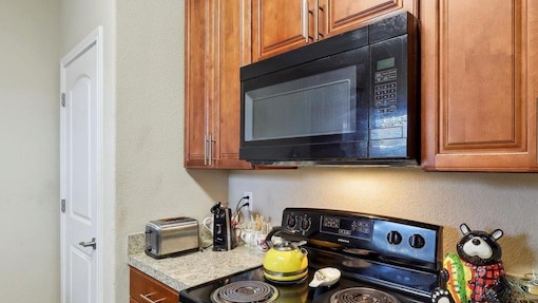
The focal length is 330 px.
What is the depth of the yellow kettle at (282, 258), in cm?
127.0
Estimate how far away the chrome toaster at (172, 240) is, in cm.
163.9
